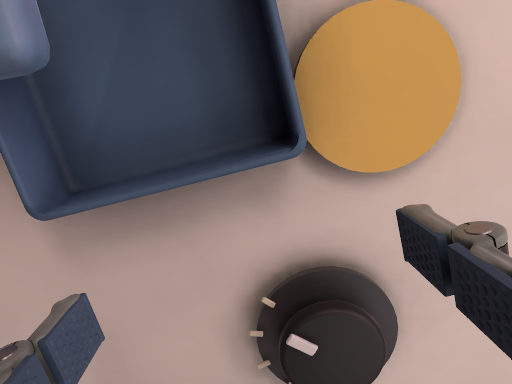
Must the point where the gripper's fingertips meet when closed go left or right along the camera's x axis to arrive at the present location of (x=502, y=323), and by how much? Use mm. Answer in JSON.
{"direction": "right", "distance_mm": 71}

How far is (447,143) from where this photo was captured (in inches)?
9.86

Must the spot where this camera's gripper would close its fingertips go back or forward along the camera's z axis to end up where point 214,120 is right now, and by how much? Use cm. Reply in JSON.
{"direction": "forward", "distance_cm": 7.4}

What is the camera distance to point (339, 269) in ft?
0.849

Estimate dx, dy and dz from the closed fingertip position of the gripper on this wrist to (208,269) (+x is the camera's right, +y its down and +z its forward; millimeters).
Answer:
(-30, 19, 106)

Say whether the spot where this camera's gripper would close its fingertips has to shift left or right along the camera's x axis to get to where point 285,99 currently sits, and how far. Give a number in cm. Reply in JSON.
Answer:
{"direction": "right", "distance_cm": 2.1}

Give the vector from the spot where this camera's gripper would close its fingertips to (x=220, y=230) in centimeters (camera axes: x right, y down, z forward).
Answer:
(-2.0, -1.0, 9.8)

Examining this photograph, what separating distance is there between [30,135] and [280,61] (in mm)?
152

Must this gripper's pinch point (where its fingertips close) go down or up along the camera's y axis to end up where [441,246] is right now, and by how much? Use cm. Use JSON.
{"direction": "up", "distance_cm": 1.8}

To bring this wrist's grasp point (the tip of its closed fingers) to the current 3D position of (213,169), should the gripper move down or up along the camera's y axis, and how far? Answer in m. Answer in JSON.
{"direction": "up", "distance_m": 0.049}

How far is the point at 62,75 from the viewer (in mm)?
235

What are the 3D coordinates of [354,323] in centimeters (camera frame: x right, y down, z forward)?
(6.2, 8.3, 24.0)

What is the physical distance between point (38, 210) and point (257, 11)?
0.556ft

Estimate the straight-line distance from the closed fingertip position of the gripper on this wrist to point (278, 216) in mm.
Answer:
100

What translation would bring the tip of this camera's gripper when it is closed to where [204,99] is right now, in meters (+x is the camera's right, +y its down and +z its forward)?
(-0.028, -0.095, 0.070)

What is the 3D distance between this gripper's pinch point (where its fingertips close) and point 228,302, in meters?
0.123

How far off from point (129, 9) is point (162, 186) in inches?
4.29

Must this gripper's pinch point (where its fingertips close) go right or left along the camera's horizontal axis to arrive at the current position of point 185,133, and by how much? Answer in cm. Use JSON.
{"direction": "left", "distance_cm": 4.1}

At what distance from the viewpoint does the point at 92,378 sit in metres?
0.299

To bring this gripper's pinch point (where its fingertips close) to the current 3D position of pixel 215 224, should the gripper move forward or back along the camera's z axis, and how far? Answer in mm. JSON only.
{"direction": "forward", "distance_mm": 97}
